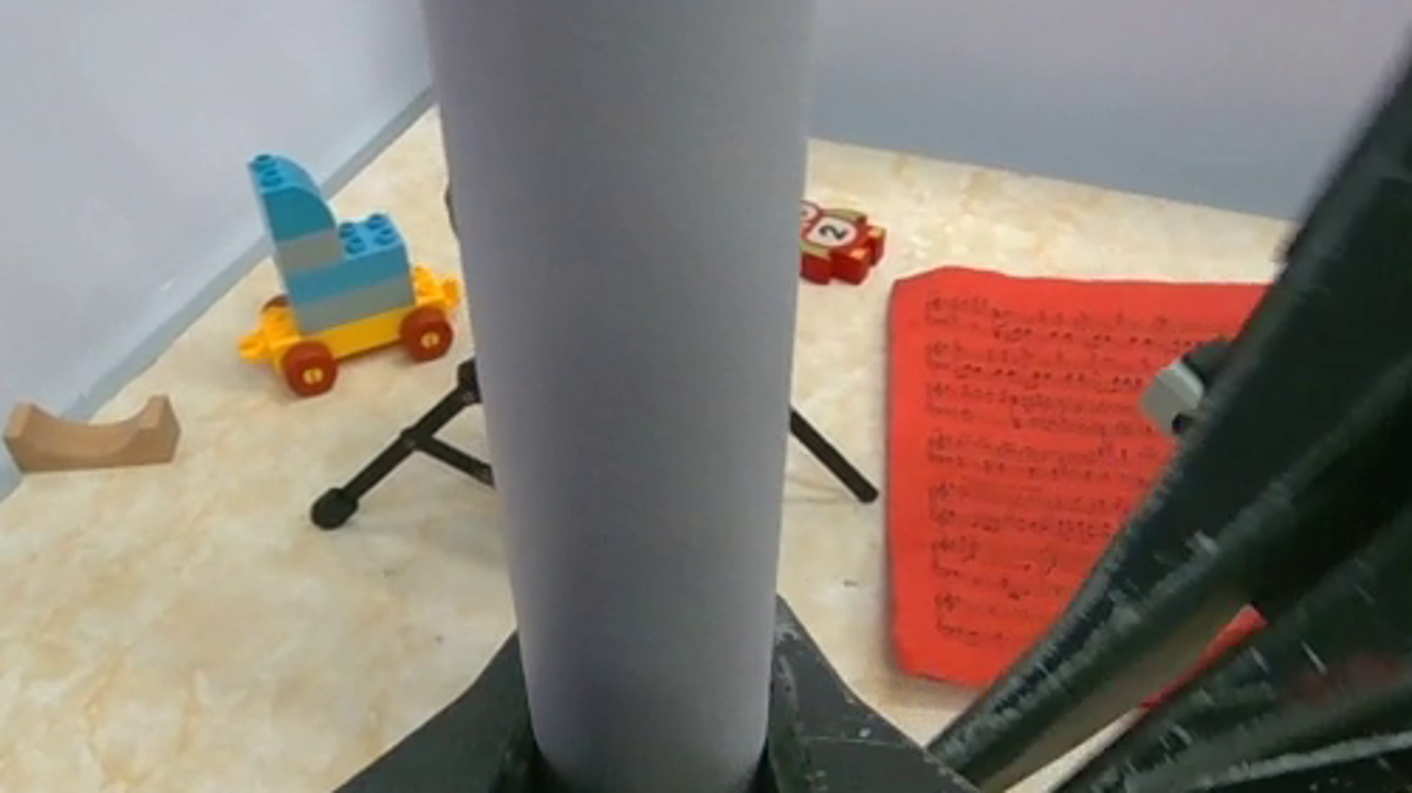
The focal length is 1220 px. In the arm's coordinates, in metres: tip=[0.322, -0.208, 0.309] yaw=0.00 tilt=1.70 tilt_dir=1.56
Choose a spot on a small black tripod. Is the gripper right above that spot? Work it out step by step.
Small black tripod: at (419, 438)
Going straight down, the gripper lands: below the image
Gap right in the image: about -0.128 m
Gap up in the image: about 0.324 m
Image right, in the arm's axes = (cos(yaw), sin(yaw)) = (cos(0.00), sin(0.00)) = (1.000, 0.000)
Image up, in the arm's axes = (-sin(yaw), cos(yaw)) = (0.000, 1.000)
Move = gap right * image right + gap up * image up = -0.128 * (1.000, 0.000) + 0.324 * (0.000, 1.000) = (-0.128, 0.324) m
Target = tip + move = (0.322, -0.208) + (-0.128, 0.324) = (0.194, 0.116) m
Distance to move = sqrt((-0.128)^2 + 0.324^2) = 0.348 m
Lined up (within 0.02 m)? 0.348 >= 0.02, so no
